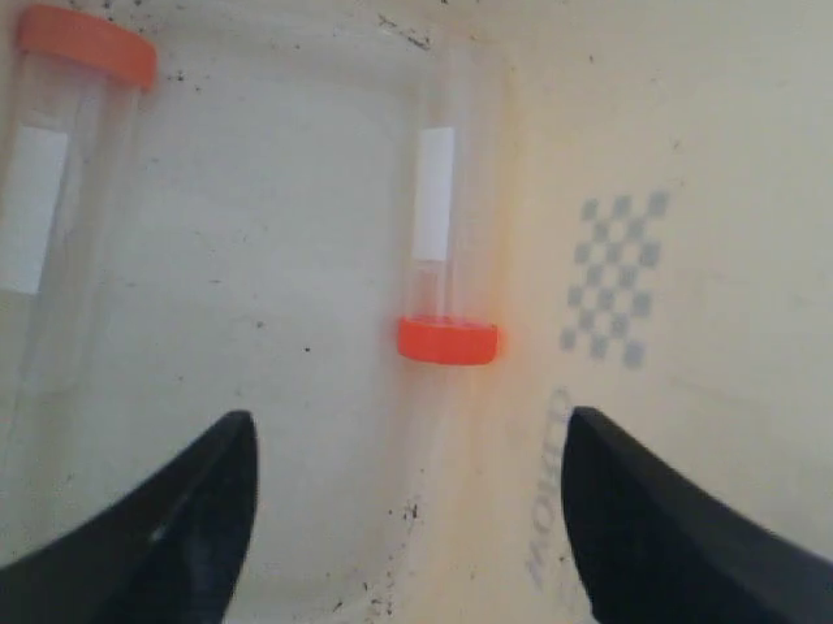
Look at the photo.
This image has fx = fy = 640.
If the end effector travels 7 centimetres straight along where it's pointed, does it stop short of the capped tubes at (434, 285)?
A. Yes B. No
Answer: A
